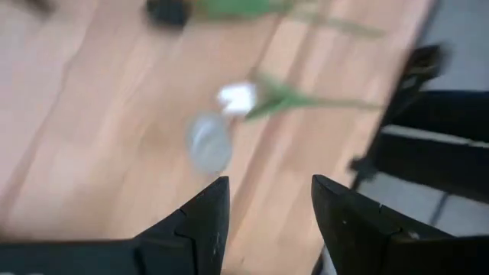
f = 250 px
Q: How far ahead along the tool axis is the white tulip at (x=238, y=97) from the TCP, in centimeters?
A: 22.5
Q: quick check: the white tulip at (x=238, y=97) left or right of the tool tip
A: left
